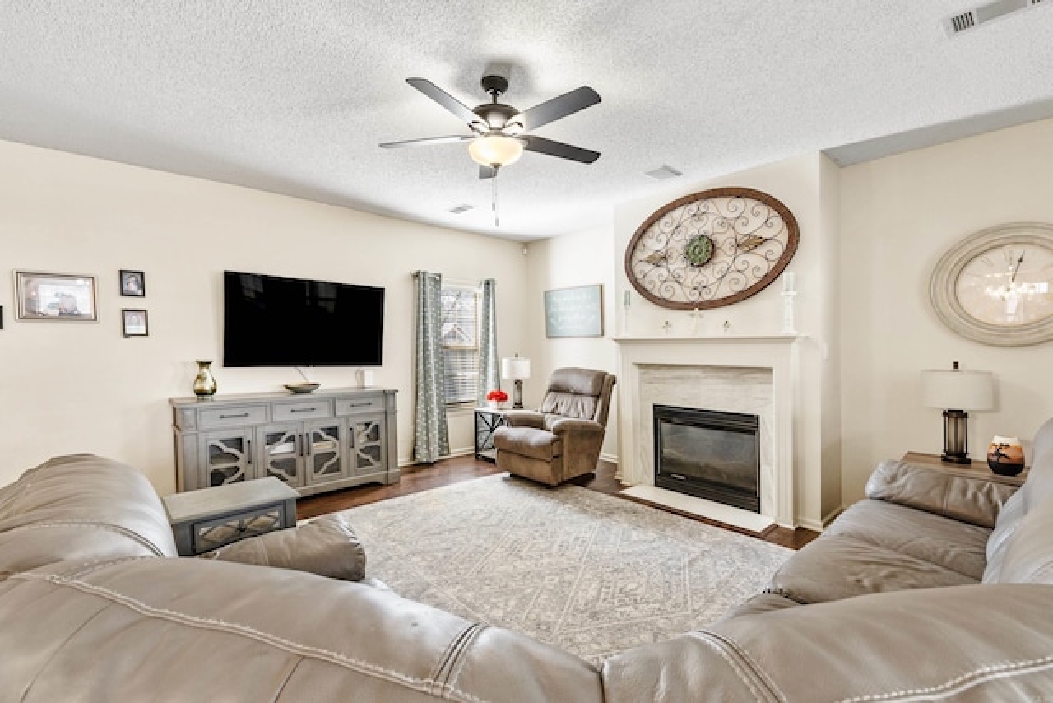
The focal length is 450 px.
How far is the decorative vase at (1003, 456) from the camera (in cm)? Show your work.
Opposite edges: (1006, 436), (1006, 476)
Physical size ~ 22.8 cm
Apparent size = 476 - 436 = 40 px
Depth = focal length * physical size / apparent size = 450 * 22.8 / 40 = 256.5 cm
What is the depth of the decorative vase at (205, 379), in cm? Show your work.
Opposite edges: (204, 360), (204, 398)
Physical size ~ 31.0 cm
Apparent size = 398 - 360 = 38 px
Depth = focal length * physical size / apparent size = 450 * 31.0 / 38 = 367.1 cm
